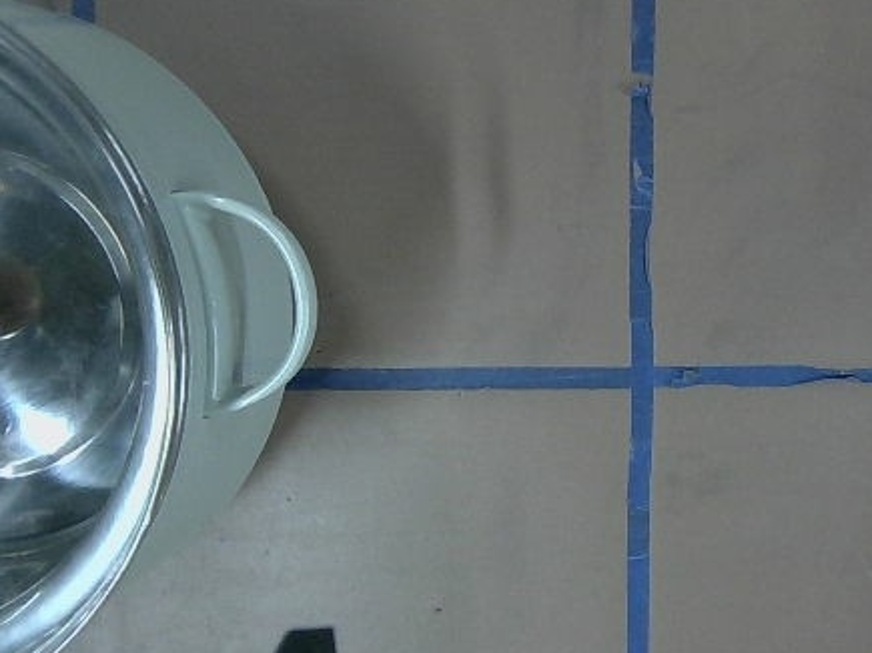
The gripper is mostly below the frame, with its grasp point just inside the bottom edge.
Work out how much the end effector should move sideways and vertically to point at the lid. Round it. Left 0.22 m / up 0.03 m.
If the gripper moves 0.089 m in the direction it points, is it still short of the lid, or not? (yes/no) Yes.
